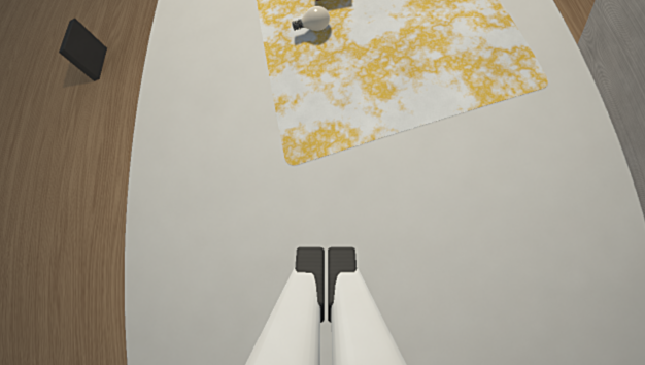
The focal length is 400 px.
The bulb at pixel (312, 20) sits 16 inches from the camera.
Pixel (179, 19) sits 19 inches from the camera.
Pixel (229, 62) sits 17 inches from the camera.
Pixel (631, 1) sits 19 inches from the camera.
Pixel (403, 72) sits 15 inches from the camera.
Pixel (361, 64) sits 15 inches from the camera.
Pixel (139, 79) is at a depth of 70 inches.
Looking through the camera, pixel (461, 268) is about 12 inches away.
